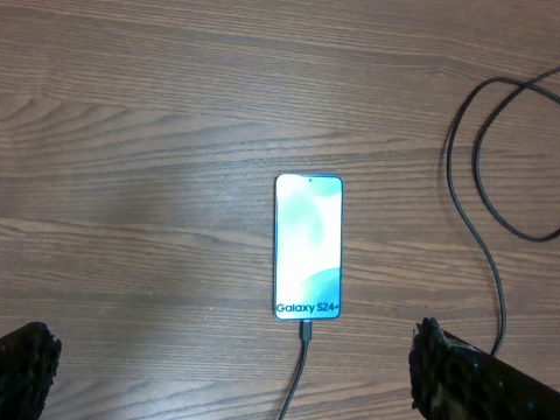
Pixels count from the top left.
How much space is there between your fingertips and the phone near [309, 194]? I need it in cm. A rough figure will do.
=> 33cm.
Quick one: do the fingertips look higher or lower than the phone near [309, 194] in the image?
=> Lower.
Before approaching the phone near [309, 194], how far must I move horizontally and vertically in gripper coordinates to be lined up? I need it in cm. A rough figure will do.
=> Right by 8cm, then down by 9cm.
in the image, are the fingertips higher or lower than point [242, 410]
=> Higher.
